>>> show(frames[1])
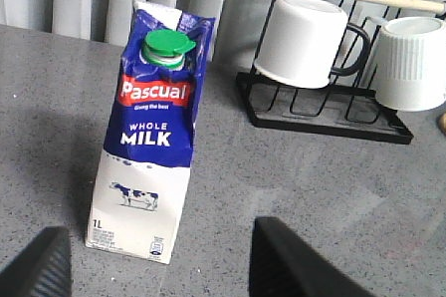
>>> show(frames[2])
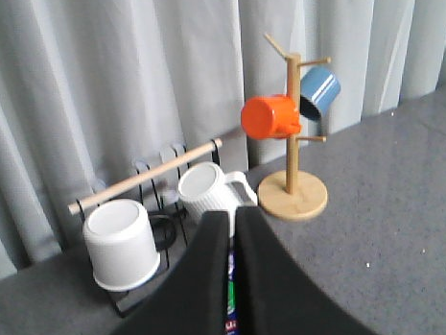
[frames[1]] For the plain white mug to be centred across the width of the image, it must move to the left.
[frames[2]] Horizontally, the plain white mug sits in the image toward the left.
